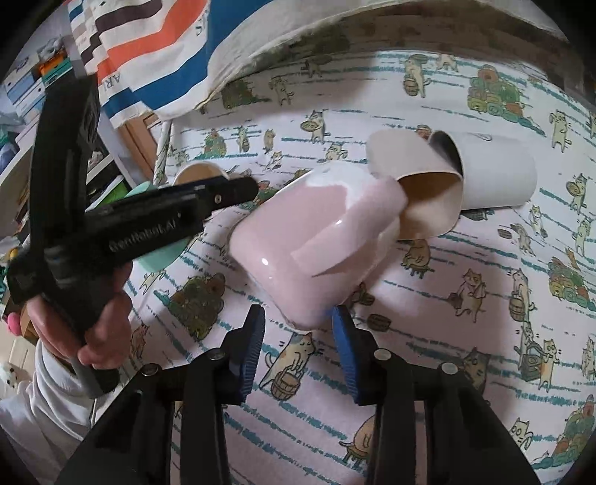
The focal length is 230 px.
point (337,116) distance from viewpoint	27.7 centimeters.
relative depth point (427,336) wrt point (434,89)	-4.7 centimeters.
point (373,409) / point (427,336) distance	6.1 centimeters.
